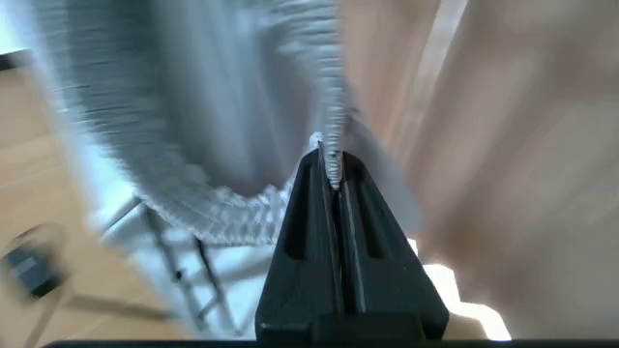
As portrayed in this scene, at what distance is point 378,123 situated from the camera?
94.3cm

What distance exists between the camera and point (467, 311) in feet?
3.28

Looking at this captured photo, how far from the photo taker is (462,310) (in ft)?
3.29
